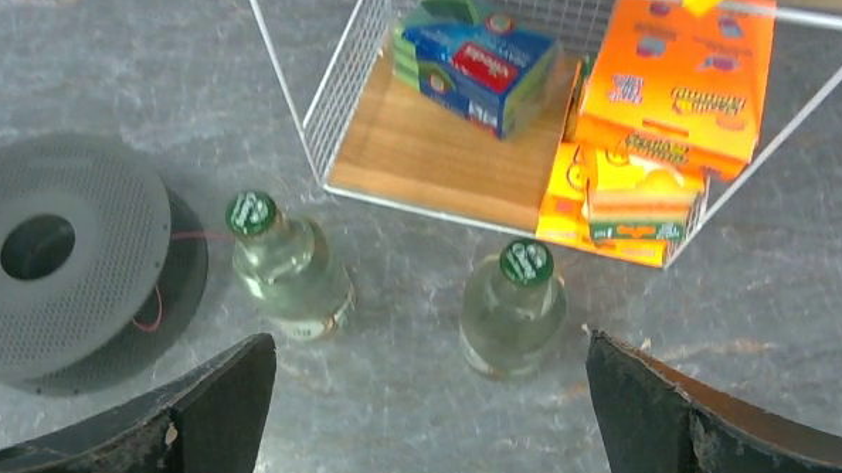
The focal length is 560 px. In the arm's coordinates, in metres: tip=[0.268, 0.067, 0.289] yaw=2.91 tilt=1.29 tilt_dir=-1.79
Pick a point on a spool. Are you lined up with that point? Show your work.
Spool: at (85, 218)
Spot straight below the gripper: (447, 455)
Gap right in the image ≈ -0.264 m
Gap up in the image ≈ 0.165 m
Image right, in the arm's axes = (cos(yaw), sin(yaw)) = (cos(2.91), sin(2.91)) = (-0.973, 0.230)
Image up, in the arm's axes = (-sin(yaw), cos(yaw)) = (-0.230, -0.973)
Move = gap right × image right + gap up × image up = -0.264 × (-0.973, 0.230) + 0.165 × (-0.230, -0.973) = (0.219, -0.221) m
Goal = tip + move = (0.268, 0.067) + (0.219, -0.221) = (0.487, -0.154) m
Length of the move = √(0.219² + (-0.221)²) = 0.311 m
Lined up (within 0.02 m)? 0.311 ≥ 0.02, so no
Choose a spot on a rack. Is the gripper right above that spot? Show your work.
Rack: at (377, 143)
Spot straight below the gripper: (447, 455)
Gap right in the image ≈ -0.055 m
Gap up in the image ≈ 0.263 m
Image right, in the arm's axes = (cos(yaw), sin(yaw)) = (cos(2.91), sin(2.91)) = (-0.973, 0.230)
Image up, in the arm's axes = (-sin(yaw), cos(yaw)) = (-0.230, -0.973)
Move = gap right × image right + gap up × image up = -0.055 × (-0.973, 0.230) + 0.263 × (-0.230, -0.973) = (-0.007, -0.269) m
Goal = tip + move = (0.268, 0.067) + (-0.007, -0.269) = (0.261, -0.202) m
Length of the move = √((-0.007)² + (-0.269)²) = 0.269 m
Lined up (within 0.02 m)? 0.269 ≥ 0.02, so no
